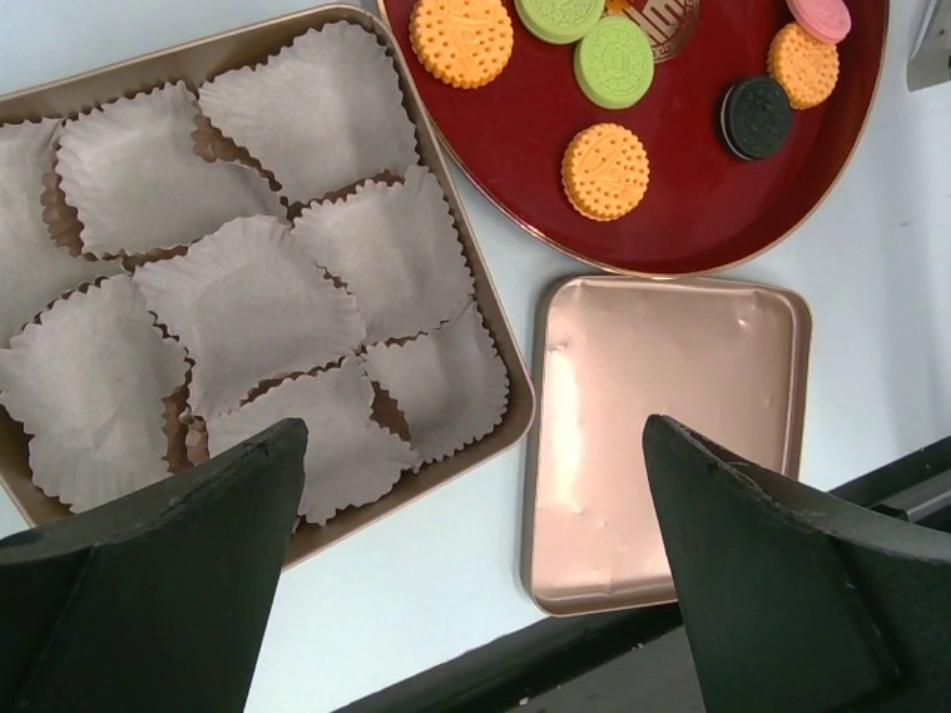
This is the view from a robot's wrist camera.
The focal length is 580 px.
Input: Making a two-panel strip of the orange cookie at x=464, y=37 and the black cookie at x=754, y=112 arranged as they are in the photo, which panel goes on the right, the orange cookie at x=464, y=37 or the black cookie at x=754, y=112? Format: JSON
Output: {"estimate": "the black cookie"}
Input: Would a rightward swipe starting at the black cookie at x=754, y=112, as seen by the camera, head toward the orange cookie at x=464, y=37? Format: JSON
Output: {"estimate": "no"}
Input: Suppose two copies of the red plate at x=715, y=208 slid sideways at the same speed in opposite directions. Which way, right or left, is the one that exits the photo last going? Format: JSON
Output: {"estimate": "left"}
